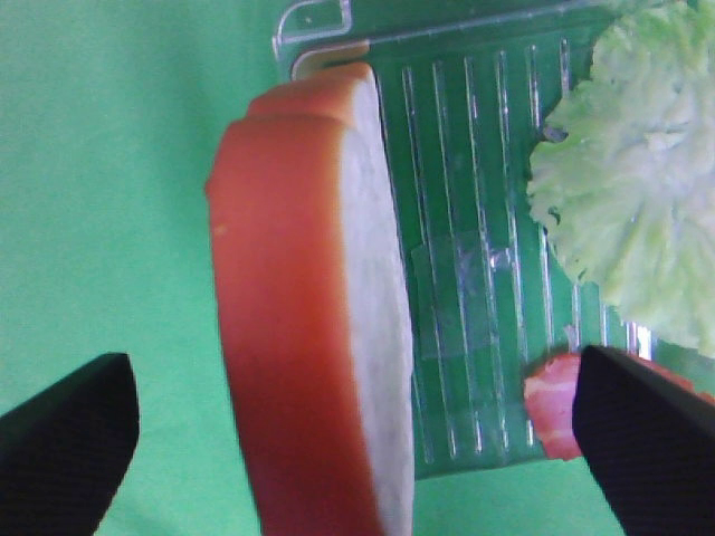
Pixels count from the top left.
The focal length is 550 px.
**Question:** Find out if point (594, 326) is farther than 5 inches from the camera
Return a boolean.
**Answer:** true

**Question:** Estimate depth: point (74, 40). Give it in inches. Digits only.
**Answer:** 7.5

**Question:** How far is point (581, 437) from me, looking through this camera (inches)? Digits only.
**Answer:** 4.7

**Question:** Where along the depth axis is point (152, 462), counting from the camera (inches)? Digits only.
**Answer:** 9.3

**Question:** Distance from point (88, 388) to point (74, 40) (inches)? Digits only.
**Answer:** 5.5

